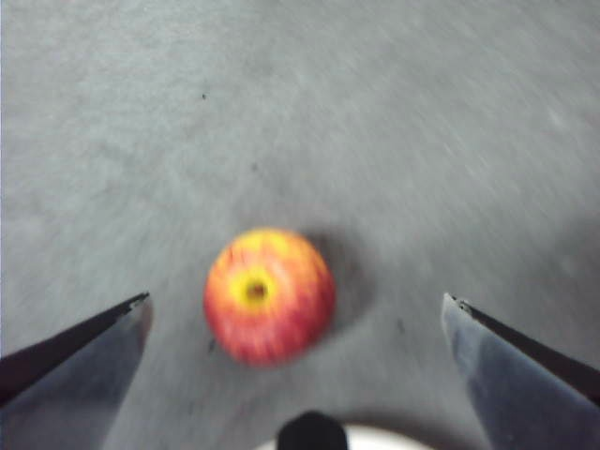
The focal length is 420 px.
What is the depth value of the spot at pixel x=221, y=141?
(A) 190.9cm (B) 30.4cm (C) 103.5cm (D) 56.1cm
B
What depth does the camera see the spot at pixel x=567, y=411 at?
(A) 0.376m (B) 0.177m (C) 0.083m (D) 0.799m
C
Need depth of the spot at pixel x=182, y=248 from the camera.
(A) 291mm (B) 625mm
A
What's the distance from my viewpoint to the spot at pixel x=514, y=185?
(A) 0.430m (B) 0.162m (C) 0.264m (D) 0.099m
C
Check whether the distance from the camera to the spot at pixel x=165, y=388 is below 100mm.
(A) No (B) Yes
A
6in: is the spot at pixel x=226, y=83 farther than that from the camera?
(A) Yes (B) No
A
